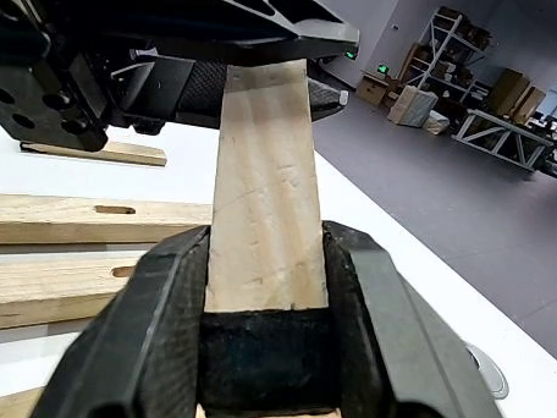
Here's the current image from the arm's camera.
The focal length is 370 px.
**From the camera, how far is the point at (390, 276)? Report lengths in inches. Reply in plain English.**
The distance from the camera to the point at (390, 276) is 2.8 inches.

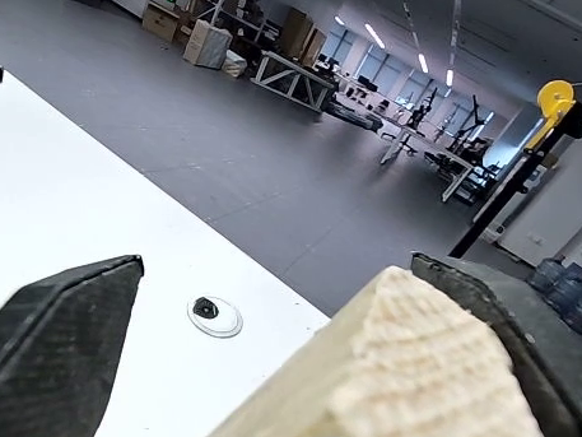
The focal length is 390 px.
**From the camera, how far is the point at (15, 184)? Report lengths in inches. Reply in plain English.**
The distance from the camera to the point at (15, 184) is 16.2 inches.

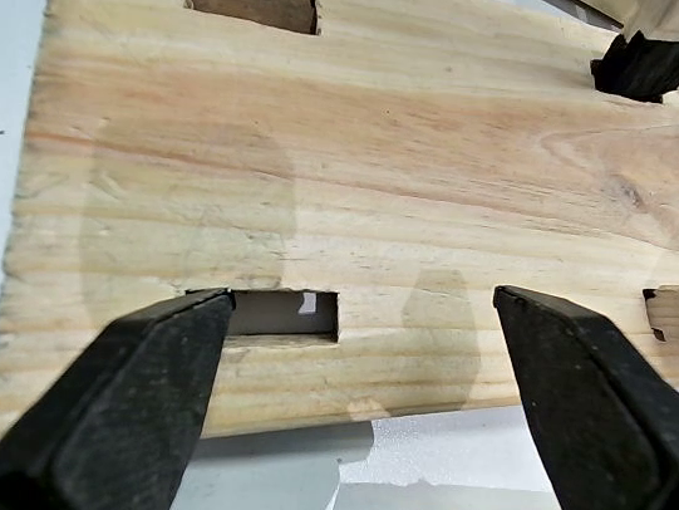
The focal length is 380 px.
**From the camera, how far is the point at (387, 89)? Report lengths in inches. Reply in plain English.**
The distance from the camera to the point at (387, 89) is 5.2 inches.

